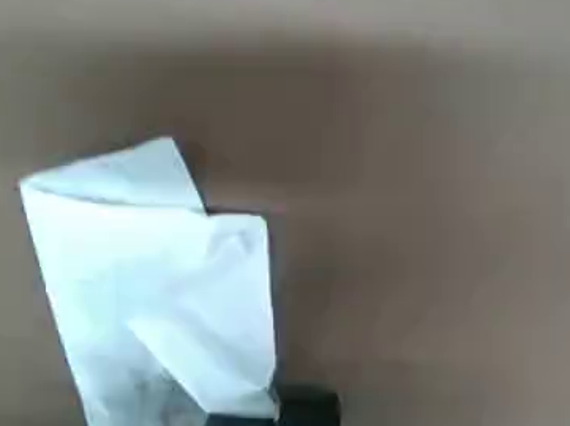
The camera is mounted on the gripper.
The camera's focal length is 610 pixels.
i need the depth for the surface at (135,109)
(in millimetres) The surface at (135,109) sits about 144 millimetres away.
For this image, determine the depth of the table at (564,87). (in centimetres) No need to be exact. 14 centimetres.
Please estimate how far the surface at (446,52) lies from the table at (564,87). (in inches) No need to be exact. About 1 inch apart.
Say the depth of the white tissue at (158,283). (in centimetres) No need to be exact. Maybe 16 centimetres.
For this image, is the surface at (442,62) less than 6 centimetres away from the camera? no
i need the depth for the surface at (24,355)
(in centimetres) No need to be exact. Estimated at 17 centimetres.
